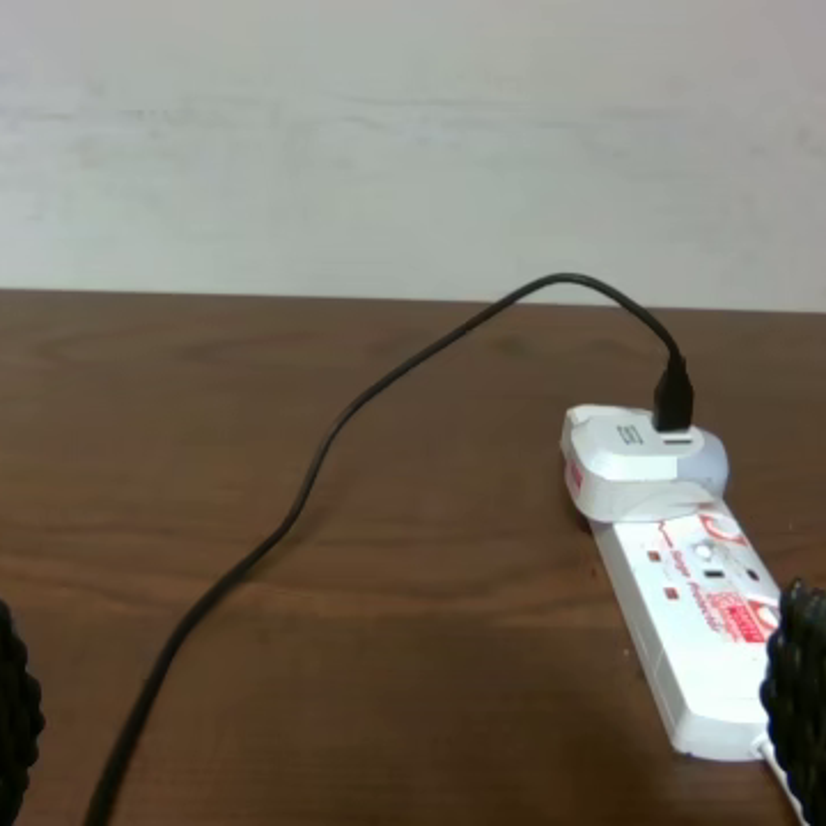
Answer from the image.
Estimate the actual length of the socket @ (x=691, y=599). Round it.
16 cm
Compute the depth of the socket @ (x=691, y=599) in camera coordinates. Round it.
30 cm
